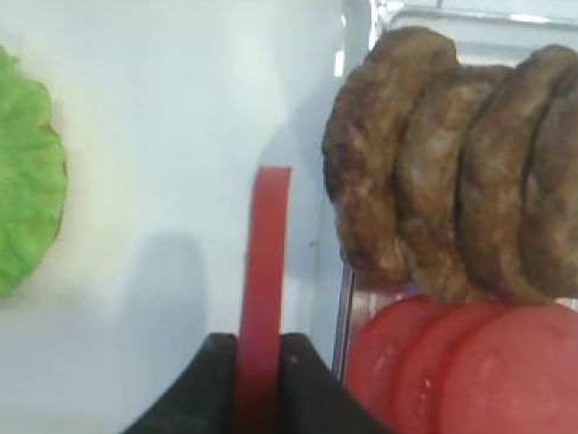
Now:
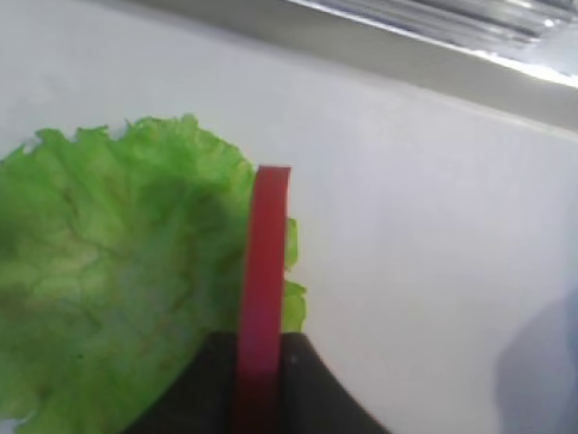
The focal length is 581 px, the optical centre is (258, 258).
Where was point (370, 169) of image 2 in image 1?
[108, 39]
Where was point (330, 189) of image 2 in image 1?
[80, 61]
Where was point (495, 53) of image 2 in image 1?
out of view
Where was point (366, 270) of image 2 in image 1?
[123, 122]
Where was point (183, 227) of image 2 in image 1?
out of view
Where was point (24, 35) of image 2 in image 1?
out of view
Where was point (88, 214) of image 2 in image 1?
out of view
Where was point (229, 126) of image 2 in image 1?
out of view
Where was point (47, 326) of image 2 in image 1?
out of view
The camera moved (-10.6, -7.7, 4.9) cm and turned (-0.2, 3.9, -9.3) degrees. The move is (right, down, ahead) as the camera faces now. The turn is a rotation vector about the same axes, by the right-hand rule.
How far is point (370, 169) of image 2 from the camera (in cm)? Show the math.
In image 1: (108, 39)
Lens distortion: small
With the camera's turn undone = (108, 39) rotated by (0.2, -3.9, 9.3) degrees = (104, 8)
Parallax in x = 104 − 370 = -266 px
Pixels from centre = 104 − 258 = -154 px
Depth = (focal length × move right − pixels from centre × move ahead) / parallax = (581 × (-10.6) − (-154) × 4.9) / (-266) = (-6158.6 − (-754.6)) / (-266) = -5404 / (-266) = 20.3 cm
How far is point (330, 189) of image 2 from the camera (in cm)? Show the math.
In image 1: (80, 61)
Lens distortion: small
With the camera's turn undone = (80, 61) rotated by (0.2, -3.9, 9.3) degrees = (71, 24)
Parallax in x = 71 − 330 = -259 px
Pixels from centre = 71 − 258 = -187 px
Depth = (focal length × move right − pixels from centre × move ahead) / parallax = (581 × (-10.6) − (-187) × 4.9) / (-259) = (-6158.6 − (-916.3)) / (-259) = -5242.3 / (-259) = 20.2 cm
